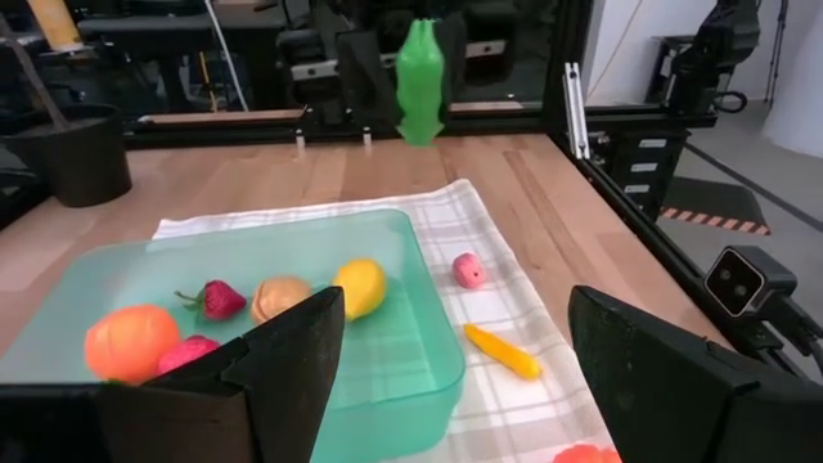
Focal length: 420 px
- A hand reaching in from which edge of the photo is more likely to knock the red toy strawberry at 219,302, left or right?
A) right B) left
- B)
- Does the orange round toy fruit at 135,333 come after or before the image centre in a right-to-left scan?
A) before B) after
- B)
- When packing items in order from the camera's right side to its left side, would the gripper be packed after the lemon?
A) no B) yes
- A)
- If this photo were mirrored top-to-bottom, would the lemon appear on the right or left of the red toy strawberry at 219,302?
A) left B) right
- B)
